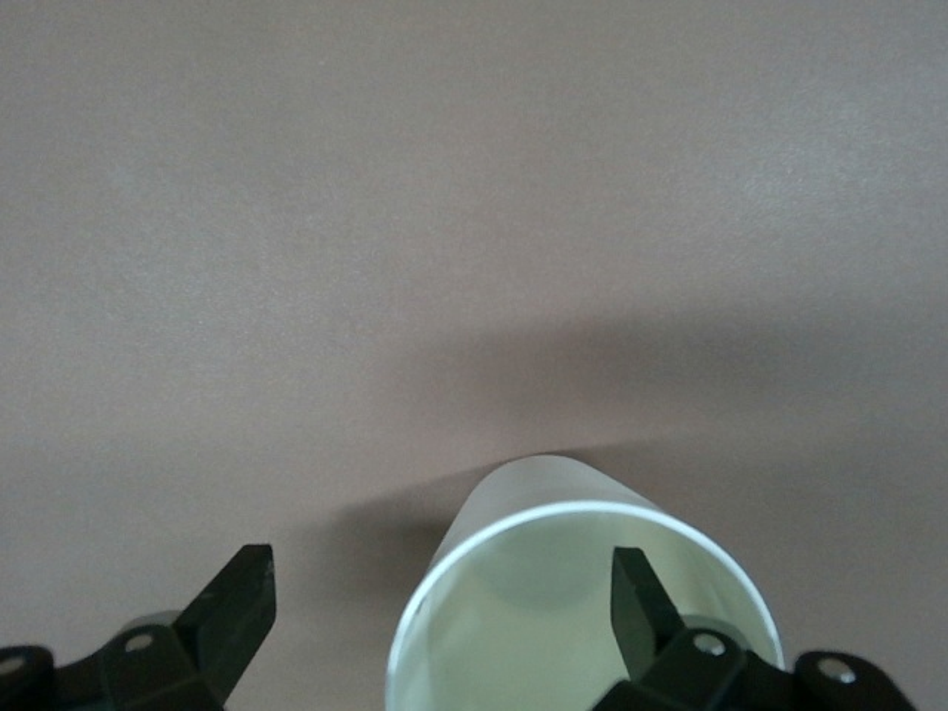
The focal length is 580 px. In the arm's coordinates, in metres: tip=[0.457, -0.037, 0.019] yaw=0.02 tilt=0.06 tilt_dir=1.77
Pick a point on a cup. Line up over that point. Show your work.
Cup: pixel (505, 628)
Where the gripper would land: (442, 578)
Gap right in the picture ~ 0.018 m
Gap up in the picture ~ -0.022 m
Picture right, in the arm's axes = (cos(yaw), sin(yaw)) = (cos(0.02), sin(0.02)) = (1.000, 0.020)
Picture up, in the arm's axes = (-sin(yaw), cos(yaw)) = (-0.020, 1.000)
Move = gap right * picture right + gap up * picture up = 0.018 * (1.000, 0.020) + (-0.022) * (-0.020, 1.000) = (0.018, -0.022) m
Goal = tip + move = (0.457, -0.037) + (0.018, -0.022) = (0.475, -0.059) m
Length of the move = sqrt(0.018**2 + (-0.022)**2) = 0.028 m
Already lined up (within 0.02 m)? 0.028 >= 0.02, so no
